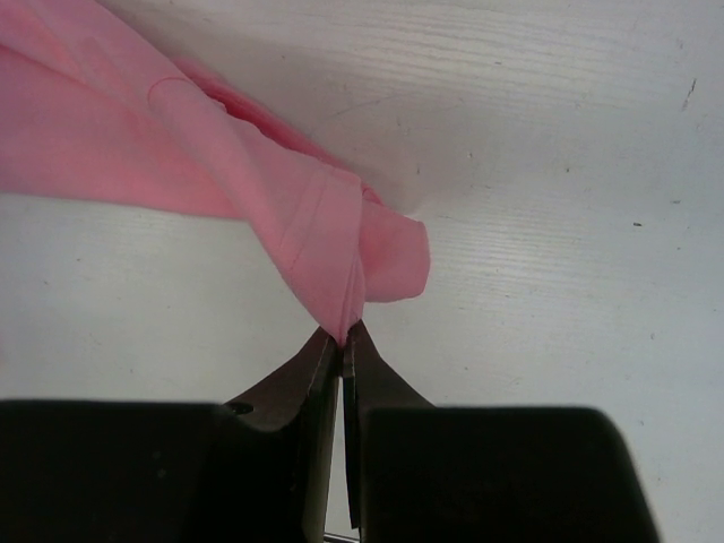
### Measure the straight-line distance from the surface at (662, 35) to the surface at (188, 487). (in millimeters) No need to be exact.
275

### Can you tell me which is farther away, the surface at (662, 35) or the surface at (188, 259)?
surface at (188, 259)

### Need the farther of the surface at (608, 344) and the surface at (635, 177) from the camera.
surface at (608, 344)

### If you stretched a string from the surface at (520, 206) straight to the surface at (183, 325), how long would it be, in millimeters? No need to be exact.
242

